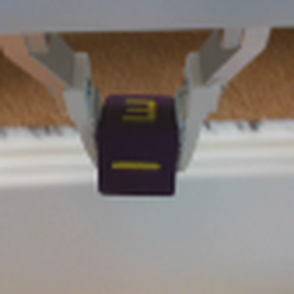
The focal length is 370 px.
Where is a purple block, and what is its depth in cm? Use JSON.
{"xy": [138, 141], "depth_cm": 15.9}
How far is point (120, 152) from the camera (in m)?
0.161
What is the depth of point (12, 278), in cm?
22.8
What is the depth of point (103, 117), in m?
0.162
